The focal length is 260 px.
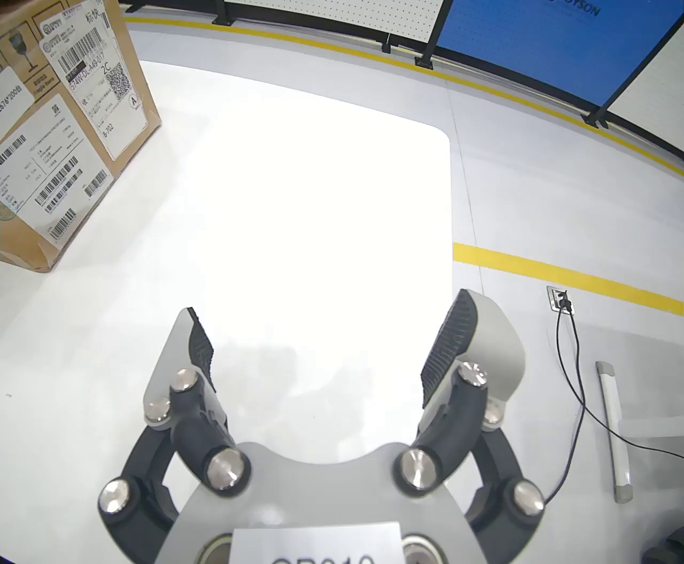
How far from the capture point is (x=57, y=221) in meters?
0.227

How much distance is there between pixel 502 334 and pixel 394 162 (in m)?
0.335

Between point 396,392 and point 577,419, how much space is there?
3.221ft

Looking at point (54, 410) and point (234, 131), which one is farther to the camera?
point (234, 131)

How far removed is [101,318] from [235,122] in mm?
290

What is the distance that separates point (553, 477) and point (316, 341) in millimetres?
934

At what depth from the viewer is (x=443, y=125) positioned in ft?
4.788

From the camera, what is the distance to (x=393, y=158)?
359 mm

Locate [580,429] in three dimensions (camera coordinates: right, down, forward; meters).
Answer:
(0.776, 0.458, 0.763)

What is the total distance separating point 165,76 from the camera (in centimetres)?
37.5

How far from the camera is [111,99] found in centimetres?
24.1

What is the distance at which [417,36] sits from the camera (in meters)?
1.650

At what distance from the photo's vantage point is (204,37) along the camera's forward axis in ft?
5.102

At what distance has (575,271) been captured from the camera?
43.49 inches

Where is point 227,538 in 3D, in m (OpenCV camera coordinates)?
(-0.020, 0.048, 0.047)

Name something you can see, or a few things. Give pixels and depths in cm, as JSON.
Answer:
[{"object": "labelled box", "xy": [69, 133], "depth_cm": 21.3}]

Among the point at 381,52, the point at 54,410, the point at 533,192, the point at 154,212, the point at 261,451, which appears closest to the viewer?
the point at 261,451

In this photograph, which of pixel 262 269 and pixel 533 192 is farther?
pixel 533 192
